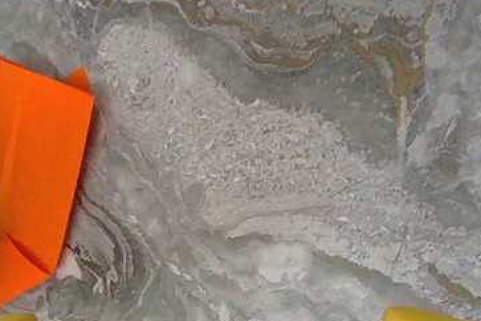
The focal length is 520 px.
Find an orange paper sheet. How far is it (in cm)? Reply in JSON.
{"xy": [37, 116], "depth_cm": 28.1}
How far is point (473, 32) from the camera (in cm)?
16.5
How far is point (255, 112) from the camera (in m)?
0.214
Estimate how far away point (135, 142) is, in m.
0.254
